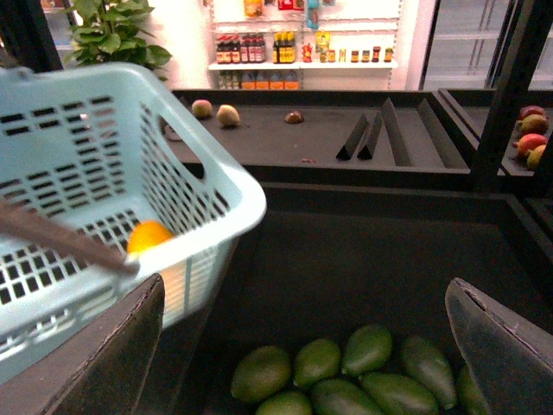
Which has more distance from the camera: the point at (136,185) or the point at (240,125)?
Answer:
point at (240,125)
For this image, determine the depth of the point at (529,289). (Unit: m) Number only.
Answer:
0.635
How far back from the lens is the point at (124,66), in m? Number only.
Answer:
0.387
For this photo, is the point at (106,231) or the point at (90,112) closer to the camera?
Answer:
point at (90,112)
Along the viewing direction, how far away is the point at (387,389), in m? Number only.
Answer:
0.449
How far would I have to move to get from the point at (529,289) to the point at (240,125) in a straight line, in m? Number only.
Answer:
1.083
